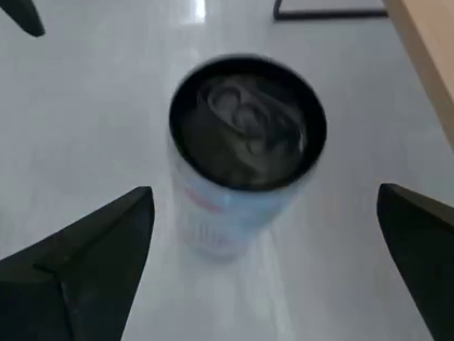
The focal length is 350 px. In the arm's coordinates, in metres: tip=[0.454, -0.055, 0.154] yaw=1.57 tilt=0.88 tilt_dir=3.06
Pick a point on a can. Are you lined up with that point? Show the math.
Can: at (246, 113)
Spot straight below the gripper: (271, 208)
Offset right in the picture ≈ -0.008 m
Offset up in the picture ≈ 0.029 m
Picture right, in the arm's axes = (cos(yaw), sin(yaw)) = (cos(1.57), sin(1.57)) = (0.001, 1.000)
Picture up, in the arm's axes = (-sin(yaw), cos(yaw)) = (-1.000, 0.001)
Move = offset right * picture right + offset up * picture up = -0.008 * (0.001, 1.000) + 0.029 * (-1.000, 0.001) = (-0.029, -0.008) m
Goal = tip + move = (0.454, -0.055) + (-0.029, -0.008) = (0.425, -0.063) m
Distance to move = sqrt((-0.029)^2 + (-0.008)^2) = 0.030 m
Lined up (within 0.02 m)? 0.030 >= 0.02, so no
